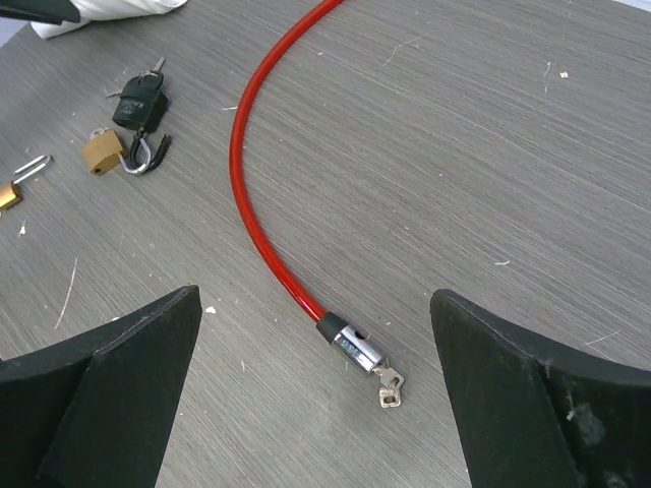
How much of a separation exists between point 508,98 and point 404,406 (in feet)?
1.035

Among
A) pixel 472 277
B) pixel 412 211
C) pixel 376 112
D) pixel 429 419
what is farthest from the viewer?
pixel 376 112

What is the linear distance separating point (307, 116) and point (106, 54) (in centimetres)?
33.4

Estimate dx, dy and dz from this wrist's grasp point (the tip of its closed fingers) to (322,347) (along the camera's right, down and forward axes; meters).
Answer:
(0.005, 0.070, 0.206)

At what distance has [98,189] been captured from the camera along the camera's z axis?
47.4cm

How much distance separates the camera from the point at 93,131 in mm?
501

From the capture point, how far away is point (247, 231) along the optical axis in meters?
0.411

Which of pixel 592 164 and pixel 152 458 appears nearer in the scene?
pixel 152 458

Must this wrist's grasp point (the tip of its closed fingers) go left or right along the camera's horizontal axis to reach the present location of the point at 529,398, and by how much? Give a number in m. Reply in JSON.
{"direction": "right", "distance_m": 0.045}

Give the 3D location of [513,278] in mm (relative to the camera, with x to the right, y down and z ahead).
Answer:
(166, 25, 341)

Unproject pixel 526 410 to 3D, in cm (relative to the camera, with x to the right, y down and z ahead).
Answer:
(4.3, 3.3, 8.2)

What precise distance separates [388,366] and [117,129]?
1.424 feet

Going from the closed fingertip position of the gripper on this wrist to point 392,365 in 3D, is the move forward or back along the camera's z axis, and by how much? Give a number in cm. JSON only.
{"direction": "forward", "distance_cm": 18.8}

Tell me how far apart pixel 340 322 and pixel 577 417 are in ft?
0.907

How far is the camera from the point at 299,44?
1.594 ft

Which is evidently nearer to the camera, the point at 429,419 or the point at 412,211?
the point at 429,419

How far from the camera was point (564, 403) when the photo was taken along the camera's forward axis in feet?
0.227

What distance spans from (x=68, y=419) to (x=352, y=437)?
0.290 meters

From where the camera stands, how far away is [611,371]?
0.236ft

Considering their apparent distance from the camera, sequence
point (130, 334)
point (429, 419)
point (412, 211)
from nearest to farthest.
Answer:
point (130, 334)
point (429, 419)
point (412, 211)

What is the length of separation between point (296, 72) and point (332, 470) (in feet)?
1.369

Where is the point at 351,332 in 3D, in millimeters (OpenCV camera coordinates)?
(26, 70, 333)

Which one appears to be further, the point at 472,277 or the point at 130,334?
the point at 472,277

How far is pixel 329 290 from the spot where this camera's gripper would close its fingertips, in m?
0.224

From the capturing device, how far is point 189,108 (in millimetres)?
488

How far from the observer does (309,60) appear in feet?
1.552

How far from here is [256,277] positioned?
39.2 cm
